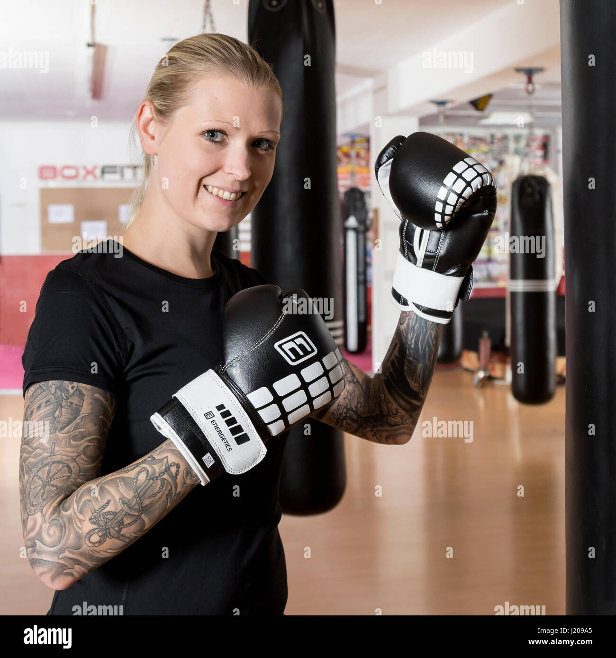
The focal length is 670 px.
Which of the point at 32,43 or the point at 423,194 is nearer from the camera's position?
the point at 423,194

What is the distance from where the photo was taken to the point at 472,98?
5121 millimetres

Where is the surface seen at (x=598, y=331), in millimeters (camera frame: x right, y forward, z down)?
(488, 1132, 4)

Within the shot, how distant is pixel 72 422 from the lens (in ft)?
2.70

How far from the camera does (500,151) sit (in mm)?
8086

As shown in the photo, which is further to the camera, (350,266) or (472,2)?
(350,266)

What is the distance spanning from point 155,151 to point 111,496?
0.51m

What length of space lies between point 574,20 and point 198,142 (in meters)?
0.69

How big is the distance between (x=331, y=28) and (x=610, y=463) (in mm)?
1489

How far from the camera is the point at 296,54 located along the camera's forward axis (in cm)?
191

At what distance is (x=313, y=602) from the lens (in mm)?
2477

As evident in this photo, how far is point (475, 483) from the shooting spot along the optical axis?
3.72 m

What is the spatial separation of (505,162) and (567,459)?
722cm

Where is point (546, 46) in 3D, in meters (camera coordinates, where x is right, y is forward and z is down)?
(1.27, 3.59, -1.51)

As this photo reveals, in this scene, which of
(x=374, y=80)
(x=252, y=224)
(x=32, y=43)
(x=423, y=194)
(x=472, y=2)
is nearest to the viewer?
(x=423, y=194)

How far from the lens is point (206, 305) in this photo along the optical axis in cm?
102

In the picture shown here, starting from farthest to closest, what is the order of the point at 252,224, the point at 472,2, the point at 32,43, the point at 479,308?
1. the point at 479,308
2. the point at 32,43
3. the point at 472,2
4. the point at 252,224

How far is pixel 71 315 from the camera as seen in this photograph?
33.5 inches

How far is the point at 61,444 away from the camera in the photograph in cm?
82

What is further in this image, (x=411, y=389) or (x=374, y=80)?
(x=374, y=80)

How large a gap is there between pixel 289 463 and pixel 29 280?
5538 millimetres

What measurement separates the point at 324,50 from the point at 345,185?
6.47 metres

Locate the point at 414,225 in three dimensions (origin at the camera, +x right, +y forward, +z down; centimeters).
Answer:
(19, 119, -18)
